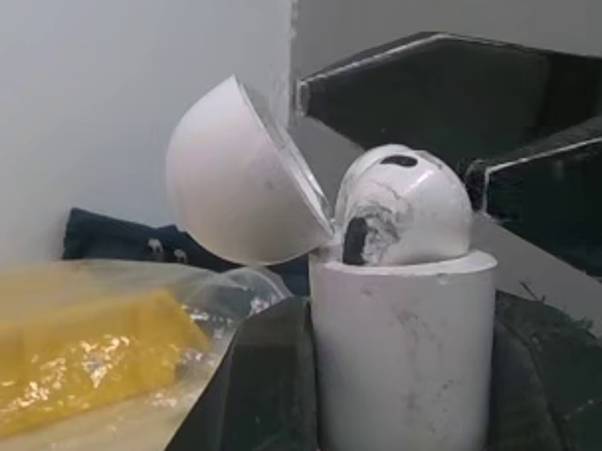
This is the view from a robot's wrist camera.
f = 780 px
- So how far away from us is the surface at x=248, y=353 in this picture, in centimetres? Roughly is fine.
- Maybe 8 cm.
- distance from camera to the surface at x=595, y=240, in centimetres? Roughly is fine.
- 9 cm or so.
- The surface at x=426, y=428 closer than 10 cm to the lens?
- yes
